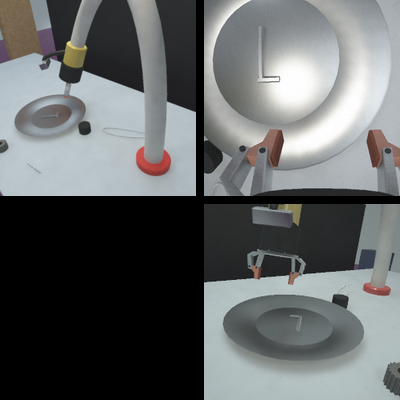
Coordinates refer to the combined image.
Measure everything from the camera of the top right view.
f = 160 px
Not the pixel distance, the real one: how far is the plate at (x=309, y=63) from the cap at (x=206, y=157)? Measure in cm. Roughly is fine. 18 cm
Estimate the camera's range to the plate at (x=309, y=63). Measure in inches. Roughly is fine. 7 in
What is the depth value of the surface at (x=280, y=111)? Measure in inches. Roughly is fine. 7 in
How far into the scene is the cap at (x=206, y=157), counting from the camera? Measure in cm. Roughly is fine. 18 cm
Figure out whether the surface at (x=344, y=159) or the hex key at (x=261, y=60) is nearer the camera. the hex key at (x=261, y=60)
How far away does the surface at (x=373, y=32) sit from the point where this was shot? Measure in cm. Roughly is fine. 15 cm
